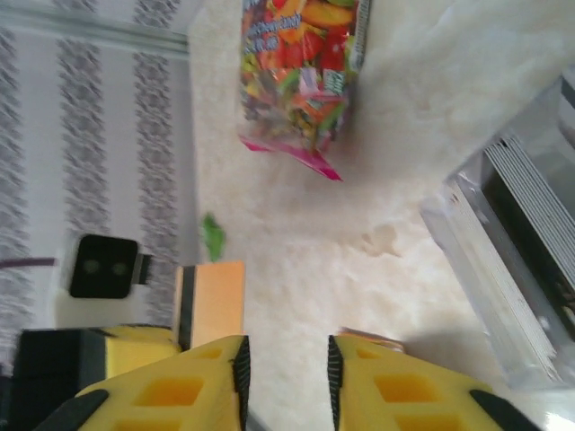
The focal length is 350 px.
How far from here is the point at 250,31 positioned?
0.349 m

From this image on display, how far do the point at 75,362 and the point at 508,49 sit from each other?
30.4 centimetres

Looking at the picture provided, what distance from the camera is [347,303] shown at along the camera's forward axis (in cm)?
33.5

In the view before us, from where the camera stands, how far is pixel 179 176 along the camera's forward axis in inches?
30.31

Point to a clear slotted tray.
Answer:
(476,269)

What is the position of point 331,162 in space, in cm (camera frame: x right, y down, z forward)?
(4.2, -5.5, 34.5)

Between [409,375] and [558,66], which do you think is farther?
[558,66]

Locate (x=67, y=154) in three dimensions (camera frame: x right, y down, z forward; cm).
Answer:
(-41.8, -12.3, 66.6)

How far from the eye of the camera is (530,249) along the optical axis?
0.478 feet

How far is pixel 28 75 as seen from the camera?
638 mm

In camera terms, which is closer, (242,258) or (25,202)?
(242,258)

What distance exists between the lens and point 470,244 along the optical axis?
0.166 meters

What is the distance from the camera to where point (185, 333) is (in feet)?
0.566

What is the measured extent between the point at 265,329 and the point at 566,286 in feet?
1.330

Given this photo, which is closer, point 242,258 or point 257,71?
point 257,71

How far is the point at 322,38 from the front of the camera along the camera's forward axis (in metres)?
0.277

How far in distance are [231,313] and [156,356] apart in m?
0.047

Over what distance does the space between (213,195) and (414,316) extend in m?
0.462
